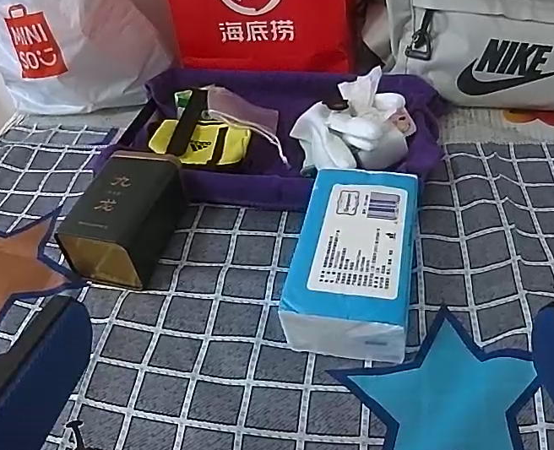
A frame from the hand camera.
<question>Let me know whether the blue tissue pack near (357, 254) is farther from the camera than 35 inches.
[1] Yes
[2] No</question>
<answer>2</answer>
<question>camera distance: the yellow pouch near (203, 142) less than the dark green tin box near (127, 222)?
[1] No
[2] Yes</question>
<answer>1</answer>
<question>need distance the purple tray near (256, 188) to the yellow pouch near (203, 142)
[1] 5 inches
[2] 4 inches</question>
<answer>2</answer>
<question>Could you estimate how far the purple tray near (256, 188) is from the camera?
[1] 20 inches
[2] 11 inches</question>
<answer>1</answer>
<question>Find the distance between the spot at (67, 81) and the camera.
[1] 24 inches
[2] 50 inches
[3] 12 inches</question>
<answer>1</answer>
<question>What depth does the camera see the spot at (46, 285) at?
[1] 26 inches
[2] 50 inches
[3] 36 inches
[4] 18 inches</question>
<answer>4</answer>
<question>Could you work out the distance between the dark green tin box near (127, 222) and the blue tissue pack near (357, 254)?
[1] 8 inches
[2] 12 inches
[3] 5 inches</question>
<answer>1</answer>
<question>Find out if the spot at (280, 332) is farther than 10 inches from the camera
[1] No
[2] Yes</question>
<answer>2</answer>
